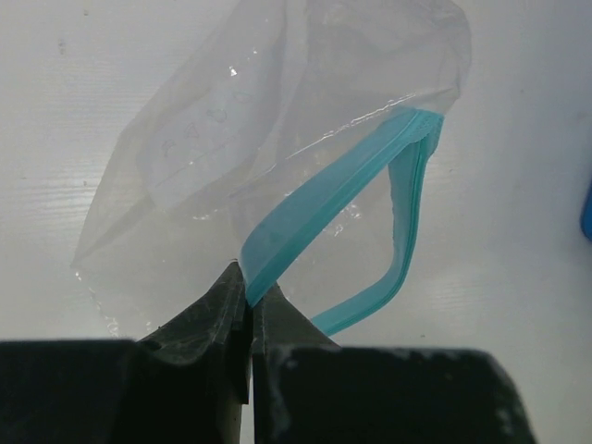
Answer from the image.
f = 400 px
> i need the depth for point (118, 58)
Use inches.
13.0
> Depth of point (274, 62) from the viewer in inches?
14.2
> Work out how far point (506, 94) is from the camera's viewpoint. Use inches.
16.6
